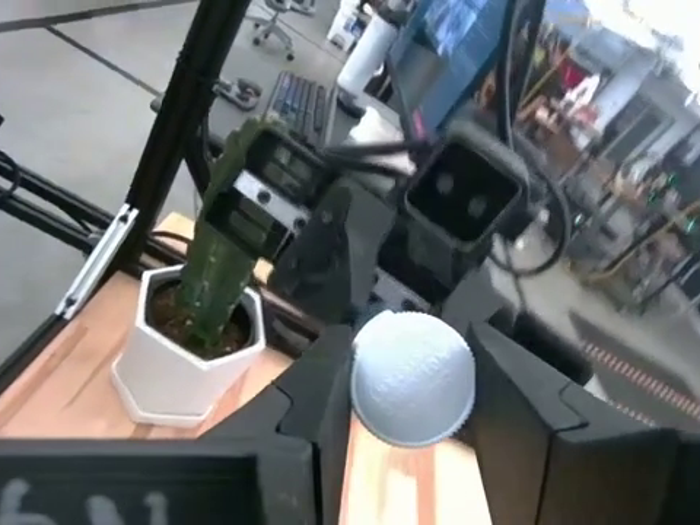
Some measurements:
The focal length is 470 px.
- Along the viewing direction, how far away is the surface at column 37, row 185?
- 63.9 cm
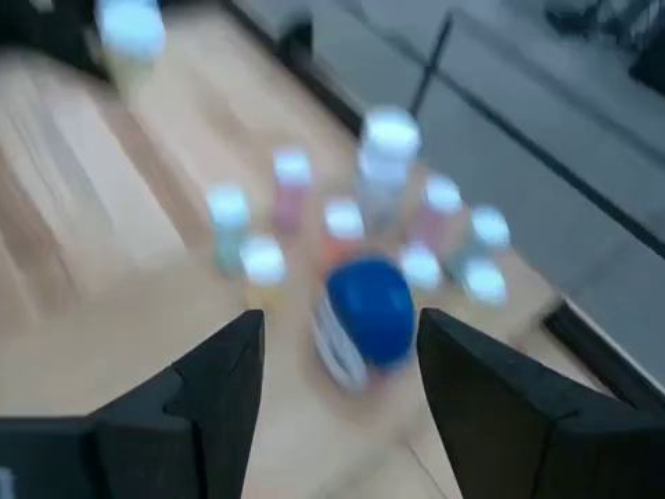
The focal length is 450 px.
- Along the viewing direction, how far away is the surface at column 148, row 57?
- 20.2 cm
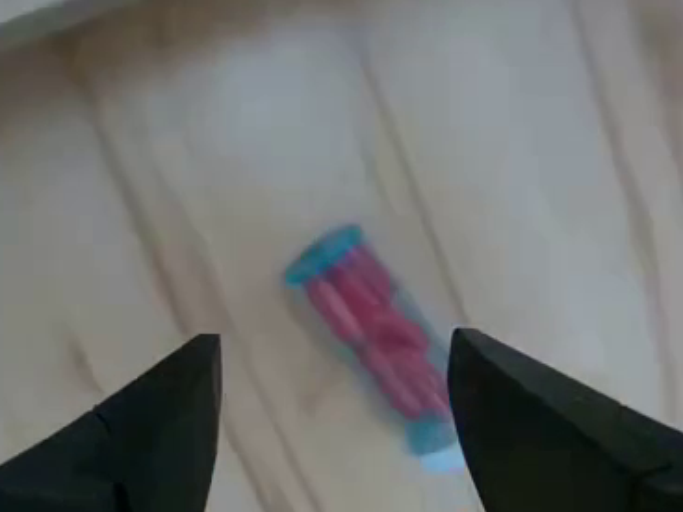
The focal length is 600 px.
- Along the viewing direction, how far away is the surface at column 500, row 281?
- 17.6 cm
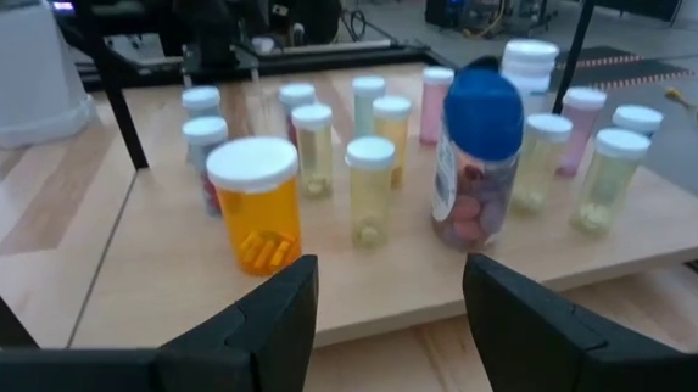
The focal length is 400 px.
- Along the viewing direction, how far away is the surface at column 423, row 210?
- 27.7 cm
